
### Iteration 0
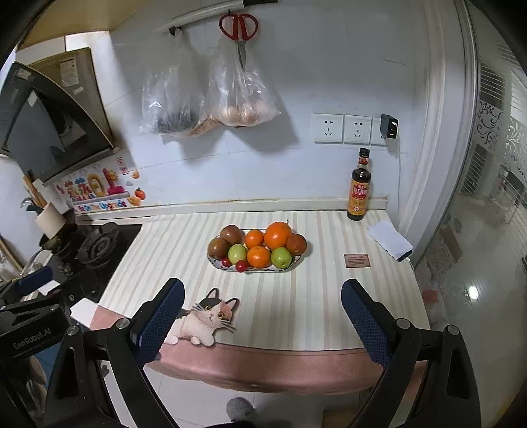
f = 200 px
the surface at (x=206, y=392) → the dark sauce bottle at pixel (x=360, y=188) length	126.5 centimeters
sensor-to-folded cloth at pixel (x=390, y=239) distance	53.8 centimeters

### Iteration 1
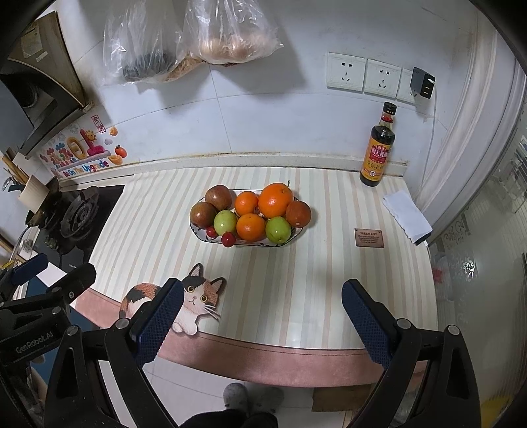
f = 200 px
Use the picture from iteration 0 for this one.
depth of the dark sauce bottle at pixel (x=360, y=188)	56.0 centimeters
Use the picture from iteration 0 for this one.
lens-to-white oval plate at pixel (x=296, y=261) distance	52.1 centimeters
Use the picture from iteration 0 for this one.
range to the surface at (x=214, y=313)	46.0 centimeters
